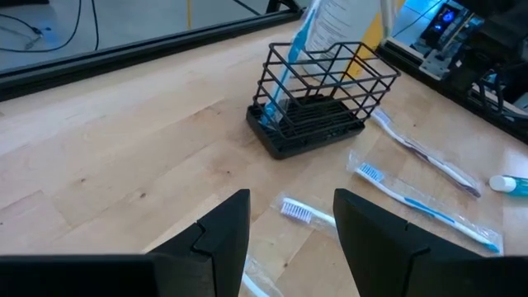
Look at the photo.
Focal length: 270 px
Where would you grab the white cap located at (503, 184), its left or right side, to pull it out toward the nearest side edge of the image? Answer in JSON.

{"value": "right"}

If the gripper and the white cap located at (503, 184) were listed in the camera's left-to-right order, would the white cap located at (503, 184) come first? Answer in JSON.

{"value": "no"}

